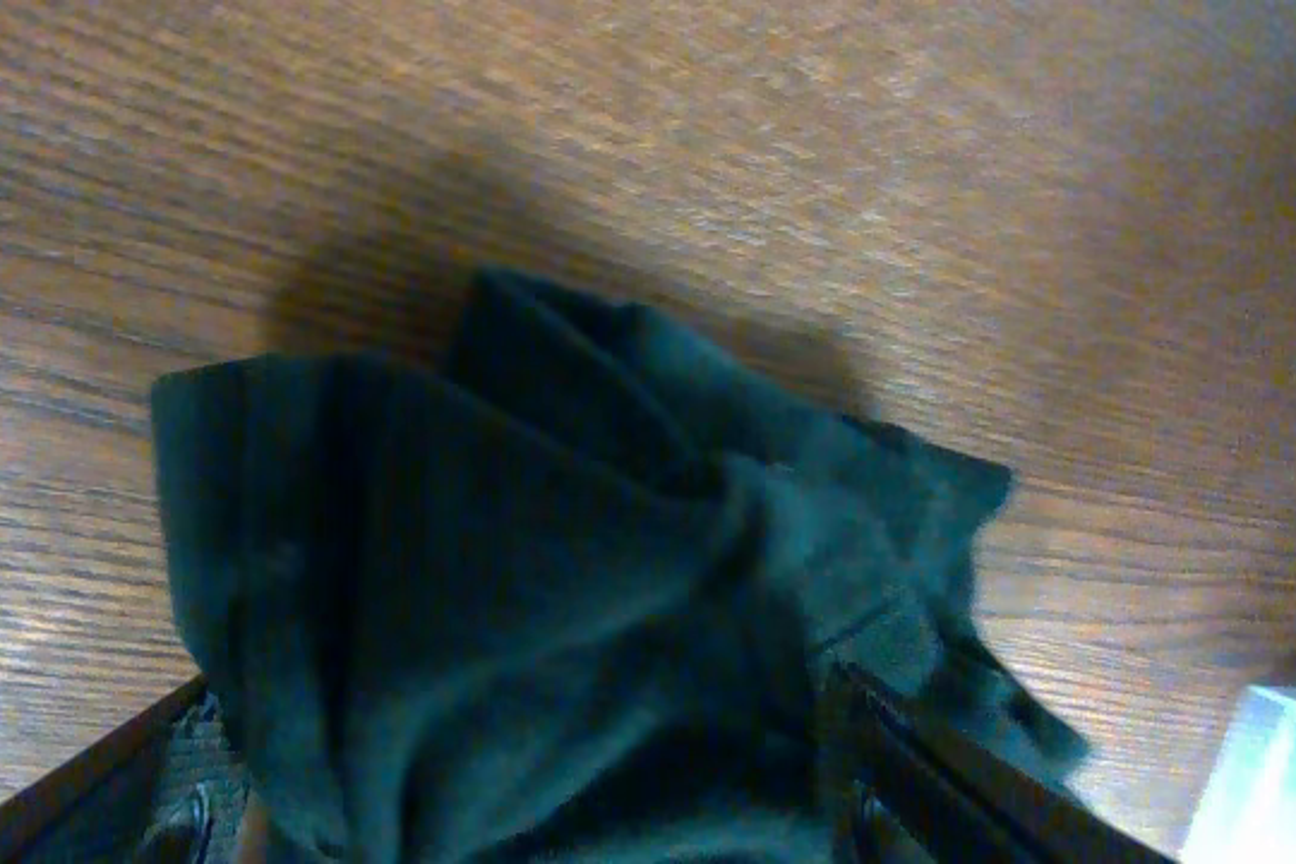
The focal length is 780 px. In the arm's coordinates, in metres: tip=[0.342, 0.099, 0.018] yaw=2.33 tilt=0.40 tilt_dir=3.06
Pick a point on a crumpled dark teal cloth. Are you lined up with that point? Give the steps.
Crumpled dark teal cloth: pixel (560, 553)
Where the gripper would land: (527, 709)
Error right in the image ≈ 0.002 m
Error up in the image ≈ 0.021 m
Image right, in the arm's axes = (cos(yaw), sin(yaw)) = (cos(2.33), sin(2.33)) = (-0.688, 0.725)
Image up, in the arm's axes = (-sin(yaw), cos(yaw)) = (-0.725, -0.688)
Move = error right × image right + error up × image up = 0.002 × (-0.688, 0.725) + 0.021 × (-0.725, -0.688) = (-0.017, -0.013) m
New position = tip + move = (0.342, 0.099) + (-0.017, -0.013) = (0.325, 0.086) m
Distance to move = √((-0.017)² + (-0.013)²) = 0.021 m
Lined up (within 0.02 m)? 0.021 ≥ 0.02, so no
